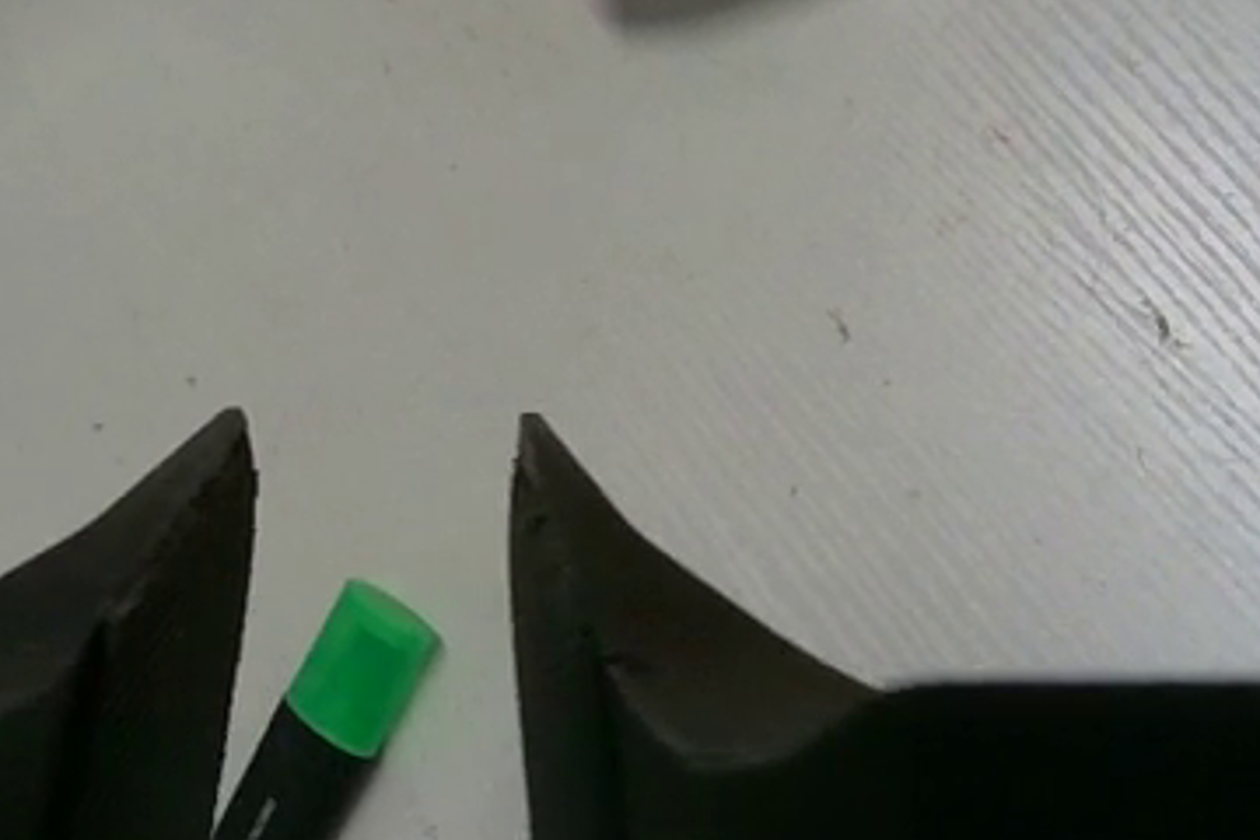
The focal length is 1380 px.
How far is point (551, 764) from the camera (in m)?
0.11
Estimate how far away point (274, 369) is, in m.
0.37
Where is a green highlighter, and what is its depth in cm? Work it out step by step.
Position in the image: (355, 684)
Edge pixels: (247, 776), (336, 825)
Size in the image = √((336 - 247)² + (825 - 776)²) = 102 px
Physical size ≈ 2.4 cm
Distance from the camera = focal length · physical size / size in the image = 1380 · 2.4 / 102 = 32.5 cm
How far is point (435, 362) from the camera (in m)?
0.34
